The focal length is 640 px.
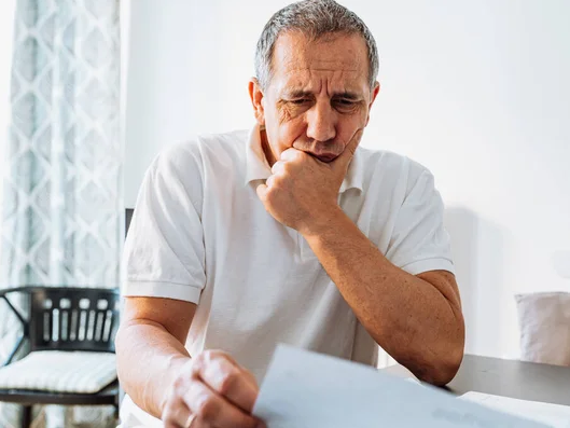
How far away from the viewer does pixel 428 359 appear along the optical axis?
38.7 inches

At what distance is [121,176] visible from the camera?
9.40 ft

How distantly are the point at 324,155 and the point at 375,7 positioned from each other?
57.9 inches

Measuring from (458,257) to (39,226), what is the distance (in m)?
1.68

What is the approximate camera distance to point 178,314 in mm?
1009

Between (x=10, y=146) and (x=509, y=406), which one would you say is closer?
(x=509, y=406)

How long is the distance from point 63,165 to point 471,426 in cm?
252

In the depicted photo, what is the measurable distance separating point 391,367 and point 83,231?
196 cm

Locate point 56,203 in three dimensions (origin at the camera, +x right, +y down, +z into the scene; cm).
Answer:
(-95, -4, 266)

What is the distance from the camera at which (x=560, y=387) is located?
38.2 inches

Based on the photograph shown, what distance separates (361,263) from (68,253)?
204cm

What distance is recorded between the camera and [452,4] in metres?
2.21

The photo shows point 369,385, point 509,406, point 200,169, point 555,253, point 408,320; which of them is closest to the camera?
point 369,385

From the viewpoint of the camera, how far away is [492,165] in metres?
2.12

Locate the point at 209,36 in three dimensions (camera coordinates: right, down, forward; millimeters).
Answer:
(-340, -801, 2893)

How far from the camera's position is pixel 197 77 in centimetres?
292

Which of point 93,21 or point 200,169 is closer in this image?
point 200,169

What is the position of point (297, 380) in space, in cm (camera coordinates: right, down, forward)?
(1, 11, 44)

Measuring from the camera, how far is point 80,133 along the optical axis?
2.75m

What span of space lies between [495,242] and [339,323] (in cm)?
113

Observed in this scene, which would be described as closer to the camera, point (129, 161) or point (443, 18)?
point (443, 18)

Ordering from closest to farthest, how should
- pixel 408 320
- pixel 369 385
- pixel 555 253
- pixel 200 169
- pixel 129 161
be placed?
1. pixel 369 385
2. pixel 408 320
3. pixel 200 169
4. pixel 555 253
5. pixel 129 161

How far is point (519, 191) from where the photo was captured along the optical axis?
2.07 m
